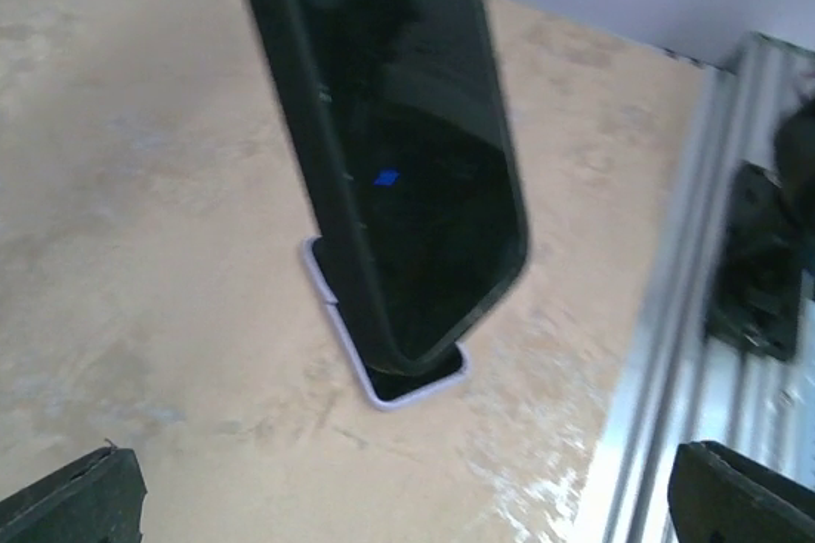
Please estimate how far the phone at <367, 3> lies ahead of the gripper tips along its pointing axis. Use centimetres. Digits only.
5.7
In which direction and by how much should the end effector translate sideways to align with the phone at <367, 3> (centimetres)?
0.8 to the left
in gripper frame, up/down to the phone at <367, 3> (centimetres)?
7.0 up
